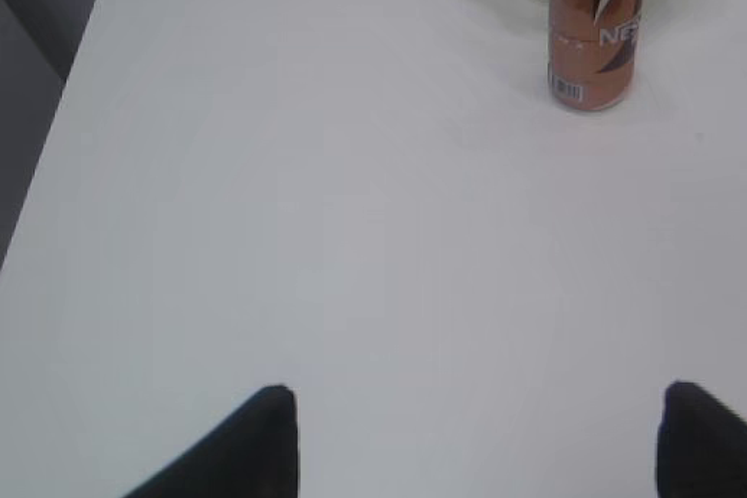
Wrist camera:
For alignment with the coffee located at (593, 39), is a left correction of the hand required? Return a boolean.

false

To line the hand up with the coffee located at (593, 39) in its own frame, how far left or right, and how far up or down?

7.4 centimetres right; 3.6 centimetres up

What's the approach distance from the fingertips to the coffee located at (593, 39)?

34.7 centimetres

